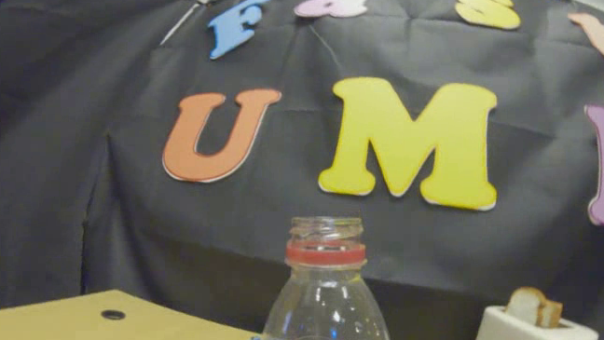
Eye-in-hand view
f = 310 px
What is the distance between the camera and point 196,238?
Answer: 695mm
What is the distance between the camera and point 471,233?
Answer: 493mm
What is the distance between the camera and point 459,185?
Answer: 532mm
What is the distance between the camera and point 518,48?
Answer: 598mm
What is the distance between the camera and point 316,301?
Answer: 99mm
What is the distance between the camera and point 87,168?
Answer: 870mm
